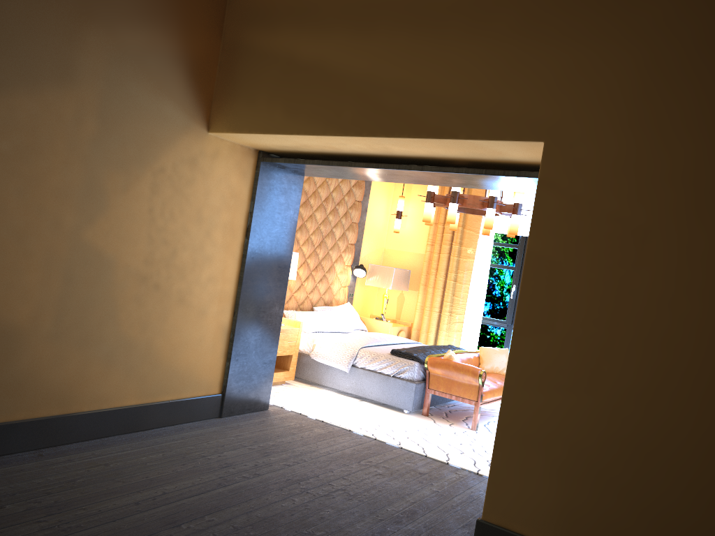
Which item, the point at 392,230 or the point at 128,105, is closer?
the point at 128,105

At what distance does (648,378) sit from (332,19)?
2.85 m

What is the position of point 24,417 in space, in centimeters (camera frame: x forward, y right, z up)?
(369, -198, -82)

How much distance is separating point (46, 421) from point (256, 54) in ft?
9.12

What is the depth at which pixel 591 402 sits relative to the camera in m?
3.01

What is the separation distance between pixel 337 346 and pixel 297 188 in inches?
78.0

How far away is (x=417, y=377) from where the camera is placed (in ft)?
20.3

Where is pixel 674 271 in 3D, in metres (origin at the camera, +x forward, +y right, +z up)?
(2.85, 1.46, 0.05)

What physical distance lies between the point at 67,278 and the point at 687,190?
3.45m

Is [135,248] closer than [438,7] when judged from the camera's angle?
No

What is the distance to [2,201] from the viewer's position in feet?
11.2

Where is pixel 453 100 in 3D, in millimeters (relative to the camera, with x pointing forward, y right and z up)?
(3497, 542, 1018)

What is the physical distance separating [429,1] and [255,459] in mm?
3118

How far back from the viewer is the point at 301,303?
764 centimetres

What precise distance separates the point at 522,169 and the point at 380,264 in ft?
17.3

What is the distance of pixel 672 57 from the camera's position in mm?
2904

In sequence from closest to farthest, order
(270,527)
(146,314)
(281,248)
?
(270,527)
(146,314)
(281,248)

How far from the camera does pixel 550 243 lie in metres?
3.16

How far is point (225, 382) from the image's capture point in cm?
505

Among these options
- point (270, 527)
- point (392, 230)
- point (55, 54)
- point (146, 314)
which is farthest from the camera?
point (392, 230)

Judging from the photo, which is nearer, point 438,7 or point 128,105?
point 438,7

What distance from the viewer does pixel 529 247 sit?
322 cm

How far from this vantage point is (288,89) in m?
4.15
